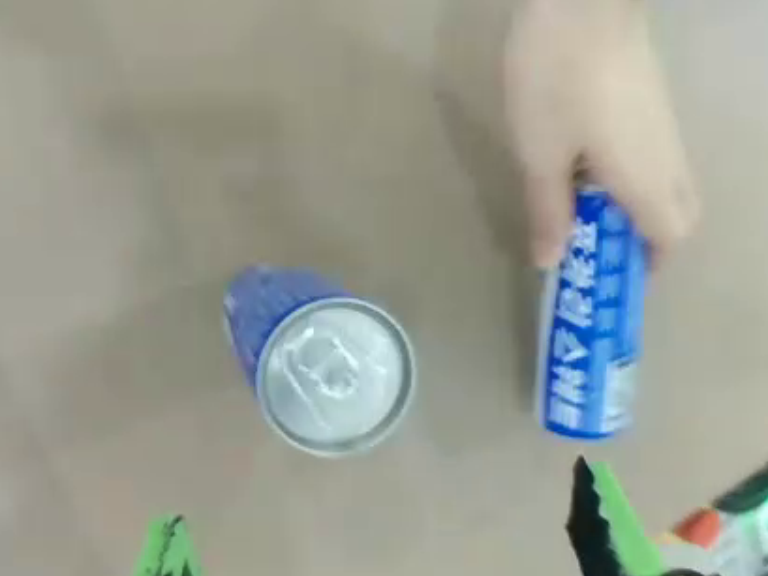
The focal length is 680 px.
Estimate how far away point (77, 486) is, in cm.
33.6
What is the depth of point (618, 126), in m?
0.270
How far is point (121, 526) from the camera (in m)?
0.346
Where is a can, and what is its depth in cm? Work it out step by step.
Position in the image: (325, 355)
Edge pixels: (251, 383), (395, 319)
Apparent size = √((395 - 251)² + (383 - 319)²) = 158 px
Physical size ≈ 5.2 cm
Depth = focal length · physical size / apparent size = 680 · 5.2 / 158 = 22.4 cm
